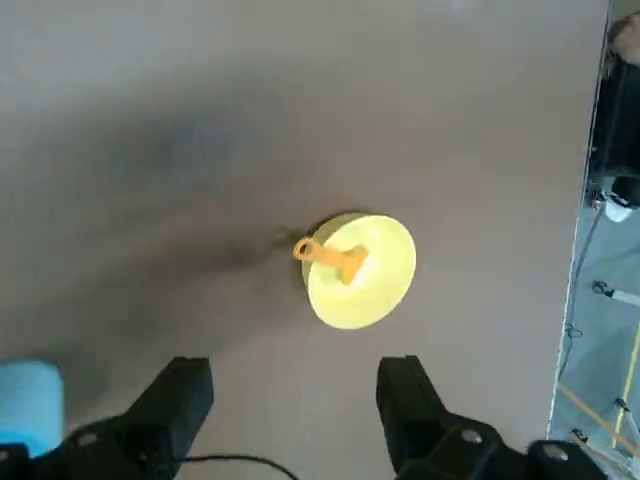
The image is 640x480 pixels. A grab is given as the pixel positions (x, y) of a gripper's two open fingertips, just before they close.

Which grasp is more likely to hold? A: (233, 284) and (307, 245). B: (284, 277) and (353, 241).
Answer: B

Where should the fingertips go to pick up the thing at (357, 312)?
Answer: [[306, 314], [348, 240]]

